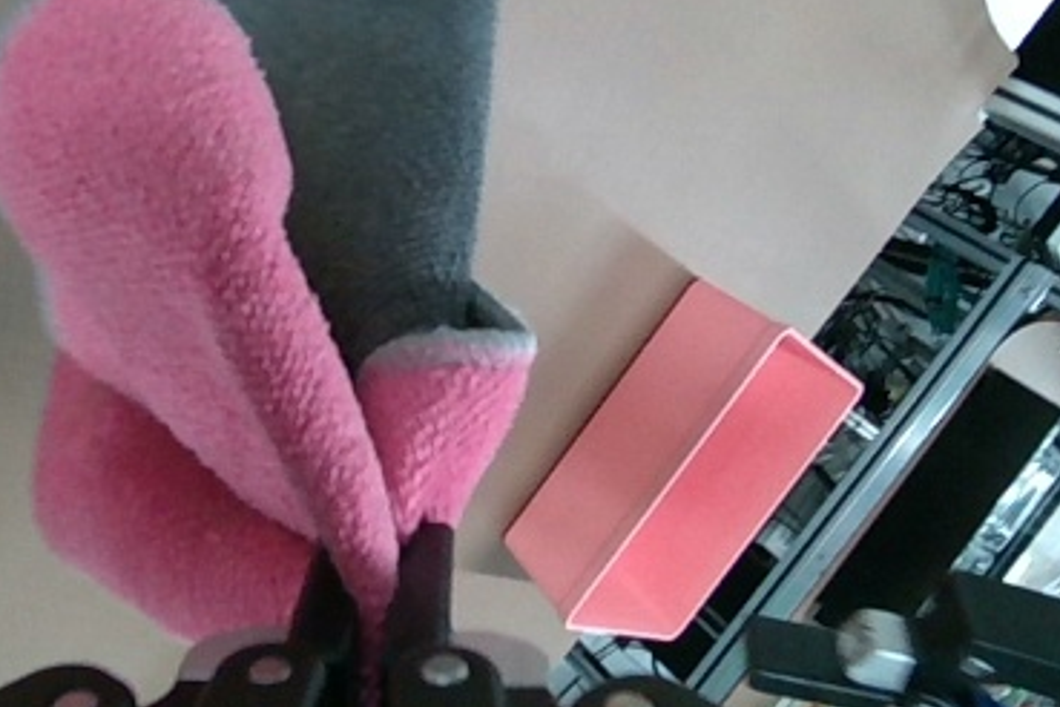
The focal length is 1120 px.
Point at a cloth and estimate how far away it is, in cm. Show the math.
Position in the image: (211, 426)
Edge pixels: (38, 281), (473, 240)
Span in pixels = sqrt((473 - 38)**2 + (281 - 240)**2) = 437 px
Physical span ~ 6.1 cm
Distance from the camera = focal length * physical span / span in pixels = 1120 * 6.1 / 437 = 15.6 cm
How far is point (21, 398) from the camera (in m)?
0.599
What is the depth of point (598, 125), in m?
0.800
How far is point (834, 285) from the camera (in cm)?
119.6
